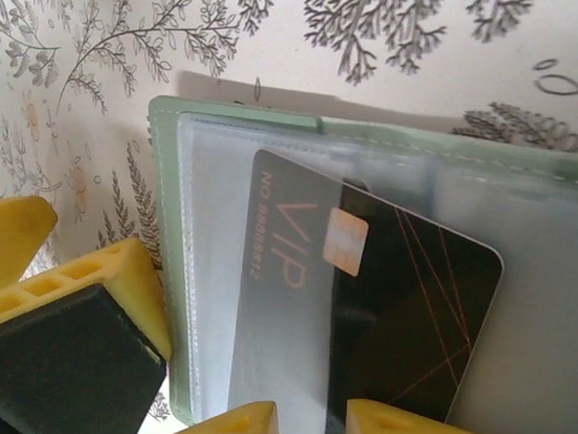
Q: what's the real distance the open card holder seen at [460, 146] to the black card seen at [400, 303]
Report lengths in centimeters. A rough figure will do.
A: 3 centimeters or so.
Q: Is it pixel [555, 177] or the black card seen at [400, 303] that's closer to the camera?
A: Pixel [555, 177], it seems.
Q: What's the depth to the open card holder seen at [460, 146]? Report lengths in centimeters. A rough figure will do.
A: Roughly 7 centimeters from the viewpoint.
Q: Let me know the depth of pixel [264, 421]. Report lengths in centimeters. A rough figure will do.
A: I'd say 8 centimeters.
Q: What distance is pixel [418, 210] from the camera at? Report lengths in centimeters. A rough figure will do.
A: Close to 8 centimeters.
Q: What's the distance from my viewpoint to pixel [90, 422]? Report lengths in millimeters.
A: That's 122 millimeters.
